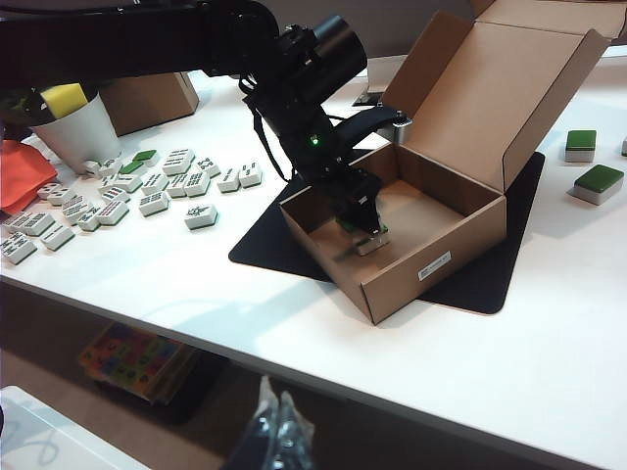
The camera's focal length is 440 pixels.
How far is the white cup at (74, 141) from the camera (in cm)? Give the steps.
Real size ≈ 12.9 cm
Endpoints: (54, 152), (111, 124)
Size in the image = sqrt((111 - 54)^2 + (152 - 124)^2) = 64 px
Depth = focal length * real size / size in the image = 440 * 12.9 / 64 = 88.7 cm
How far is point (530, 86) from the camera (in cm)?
49.8
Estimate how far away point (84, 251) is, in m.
0.741
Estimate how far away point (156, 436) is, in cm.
125.8
